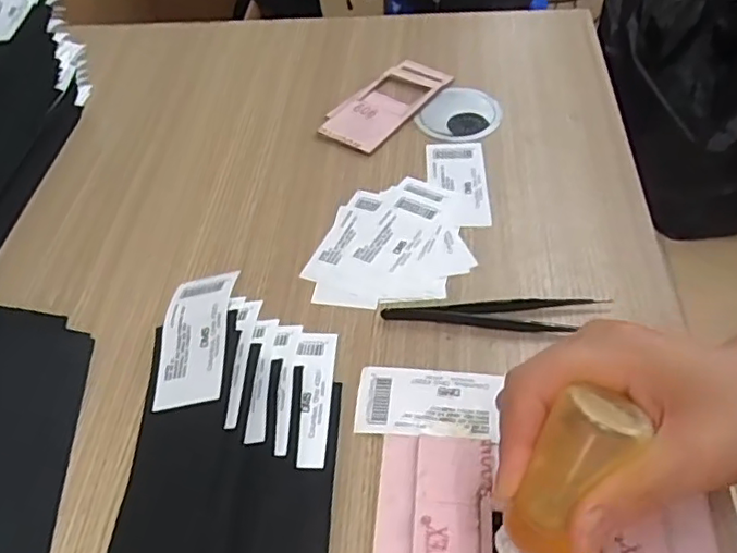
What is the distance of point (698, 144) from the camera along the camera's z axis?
127.5 cm

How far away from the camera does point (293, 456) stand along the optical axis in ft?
1.060

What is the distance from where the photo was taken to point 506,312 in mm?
379

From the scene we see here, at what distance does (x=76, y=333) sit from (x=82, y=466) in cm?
8.1

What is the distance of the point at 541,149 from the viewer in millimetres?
474

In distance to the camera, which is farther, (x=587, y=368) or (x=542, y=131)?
(x=542, y=131)

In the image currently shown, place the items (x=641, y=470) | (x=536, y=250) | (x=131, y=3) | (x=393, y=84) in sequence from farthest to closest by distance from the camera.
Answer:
(x=131, y=3) > (x=393, y=84) > (x=536, y=250) > (x=641, y=470)

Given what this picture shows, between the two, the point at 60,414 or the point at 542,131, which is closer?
the point at 60,414

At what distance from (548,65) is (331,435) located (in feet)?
1.197

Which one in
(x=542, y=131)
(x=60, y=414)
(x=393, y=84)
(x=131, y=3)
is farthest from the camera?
(x=131, y=3)

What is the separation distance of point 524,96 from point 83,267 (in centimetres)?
34.1

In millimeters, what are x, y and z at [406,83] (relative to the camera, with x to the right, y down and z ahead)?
(30, -155, 533)

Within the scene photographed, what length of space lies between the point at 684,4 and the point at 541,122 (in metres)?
1.076

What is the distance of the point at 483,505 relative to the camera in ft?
1.000

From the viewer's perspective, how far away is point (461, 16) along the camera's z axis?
1.974 feet

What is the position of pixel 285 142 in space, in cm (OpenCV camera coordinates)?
(-6.3, -10.2, 50.2)

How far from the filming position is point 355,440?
13.15 inches

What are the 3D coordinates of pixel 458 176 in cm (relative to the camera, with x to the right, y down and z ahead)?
(6.2, -6.9, 46.1)

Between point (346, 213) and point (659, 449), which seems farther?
point (346, 213)

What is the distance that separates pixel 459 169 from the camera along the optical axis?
46.6 centimetres

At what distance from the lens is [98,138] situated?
0.552 metres

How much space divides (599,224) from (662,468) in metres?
0.211

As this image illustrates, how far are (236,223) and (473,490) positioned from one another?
0.235 m
